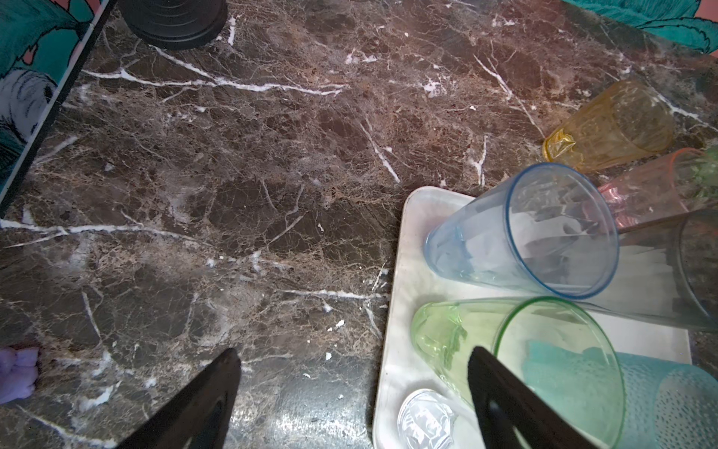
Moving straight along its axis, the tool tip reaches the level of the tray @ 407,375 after 9.8 centimetres.
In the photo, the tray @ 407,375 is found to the right of the gripper.
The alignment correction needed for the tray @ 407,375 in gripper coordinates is 5.6 centimetres right and 16.1 centimetres down.
